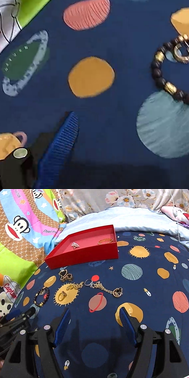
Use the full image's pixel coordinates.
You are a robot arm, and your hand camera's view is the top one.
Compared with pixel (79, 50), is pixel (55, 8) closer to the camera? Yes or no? no
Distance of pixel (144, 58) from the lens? approximately 15.5 centimeters
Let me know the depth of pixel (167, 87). approximately 13.5 centimeters
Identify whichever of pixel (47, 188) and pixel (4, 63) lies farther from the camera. pixel (4, 63)
